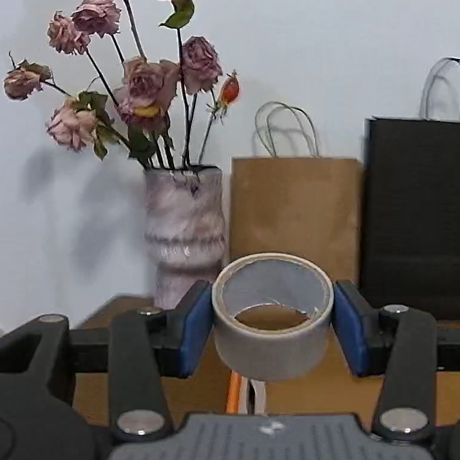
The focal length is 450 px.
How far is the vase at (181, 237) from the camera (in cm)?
70.4
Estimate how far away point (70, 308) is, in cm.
83.3
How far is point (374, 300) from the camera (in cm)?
63.8
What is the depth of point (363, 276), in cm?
64.0
